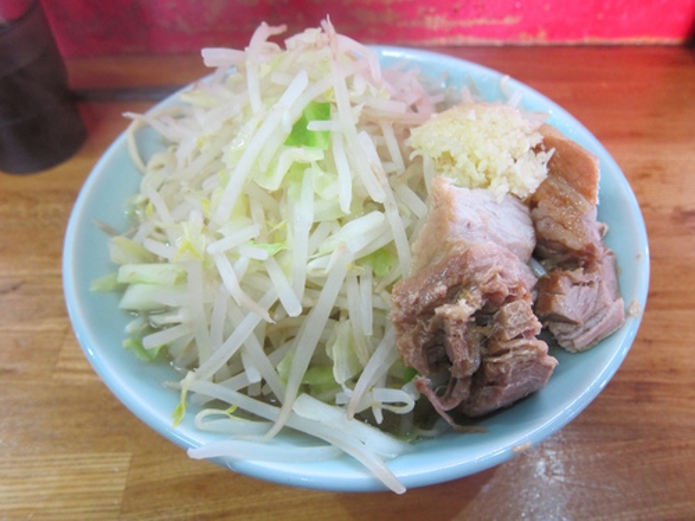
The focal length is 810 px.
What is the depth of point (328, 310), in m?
0.302
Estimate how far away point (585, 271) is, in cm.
29.8
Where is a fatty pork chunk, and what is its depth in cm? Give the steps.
Location: (470, 304)
Opposite edges: (464, 188), (476, 416)
Apparent size = √((476 - 464)² + (416 - 188)²) = 228 px
Physical size ≈ 7.8 cm
Distance = focal length · physical size / apparent size = 810 · 7.8 / 228 = 27.7 cm
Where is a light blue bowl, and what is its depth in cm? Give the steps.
Location: (426, 456)
Opposite edges: (71, 318), (638, 318)
Apparent size = 638 - 71 = 567 px
Physical size ≈ 20.8 cm
Distance = focal length · physical size / apparent size = 810 · 20.8 / 567 = 29.7 cm
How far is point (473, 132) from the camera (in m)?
0.307
